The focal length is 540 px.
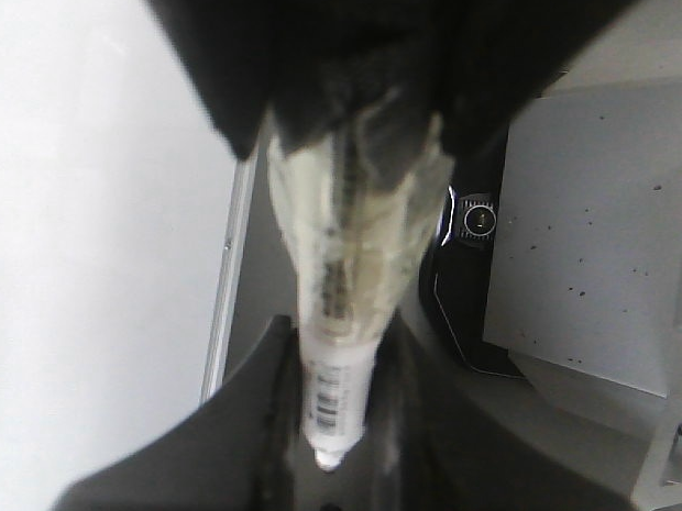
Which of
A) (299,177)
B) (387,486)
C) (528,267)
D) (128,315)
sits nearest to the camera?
(299,177)

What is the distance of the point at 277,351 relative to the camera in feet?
0.311

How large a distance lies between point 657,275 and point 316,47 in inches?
23.66

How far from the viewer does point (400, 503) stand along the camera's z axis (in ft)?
0.252

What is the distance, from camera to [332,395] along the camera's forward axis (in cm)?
9.8

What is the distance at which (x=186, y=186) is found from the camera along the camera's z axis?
282 millimetres

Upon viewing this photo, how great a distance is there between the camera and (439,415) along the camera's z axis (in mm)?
75

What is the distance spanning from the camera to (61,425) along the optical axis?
0.822 feet

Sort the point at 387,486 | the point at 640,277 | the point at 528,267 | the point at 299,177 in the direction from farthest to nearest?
the point at 528,267
the point at 640,277
the point at 387,486
the point at 299,177

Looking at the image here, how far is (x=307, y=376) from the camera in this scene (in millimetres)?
98

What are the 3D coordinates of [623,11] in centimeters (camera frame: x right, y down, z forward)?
(2.4, -2.1, 4.6)

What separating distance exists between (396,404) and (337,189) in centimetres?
3.6

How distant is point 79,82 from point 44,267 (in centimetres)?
8.1

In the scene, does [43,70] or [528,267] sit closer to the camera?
[43,70]

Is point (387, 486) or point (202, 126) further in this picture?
point (202, 126)

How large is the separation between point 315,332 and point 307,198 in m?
0.028

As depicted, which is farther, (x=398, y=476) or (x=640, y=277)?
(x=640, y=277)

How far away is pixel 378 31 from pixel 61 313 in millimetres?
232

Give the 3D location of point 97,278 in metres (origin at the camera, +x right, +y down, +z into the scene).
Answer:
(-0.112, 0.010, 0.251)

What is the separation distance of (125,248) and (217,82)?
0.735ft

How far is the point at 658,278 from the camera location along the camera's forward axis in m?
0.556

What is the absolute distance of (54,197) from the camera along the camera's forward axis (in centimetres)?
23.2

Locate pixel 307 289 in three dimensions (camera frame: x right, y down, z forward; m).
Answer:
(-0.005, 0.005, 0.082)
